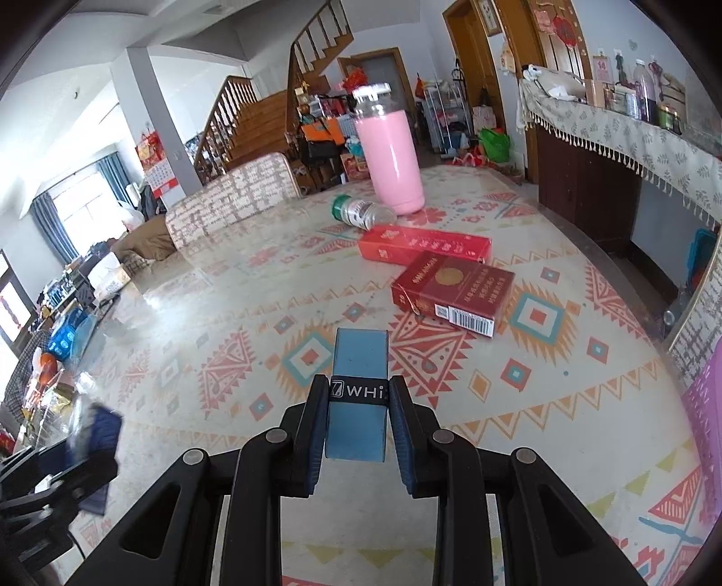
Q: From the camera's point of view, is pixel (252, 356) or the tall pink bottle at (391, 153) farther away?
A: tall pink bottle at (391, 153)
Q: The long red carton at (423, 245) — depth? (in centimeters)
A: 25.0
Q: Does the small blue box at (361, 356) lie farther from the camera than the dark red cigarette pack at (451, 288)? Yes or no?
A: no
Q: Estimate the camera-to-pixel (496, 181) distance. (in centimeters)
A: 38.6
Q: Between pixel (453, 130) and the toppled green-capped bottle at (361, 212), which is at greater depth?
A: pixel (453, 130)
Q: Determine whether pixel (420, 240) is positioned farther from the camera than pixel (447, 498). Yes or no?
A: yes
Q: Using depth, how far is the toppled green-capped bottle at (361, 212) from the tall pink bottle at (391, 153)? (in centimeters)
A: 8.8
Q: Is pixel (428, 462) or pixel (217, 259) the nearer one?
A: pixel (428, 462)
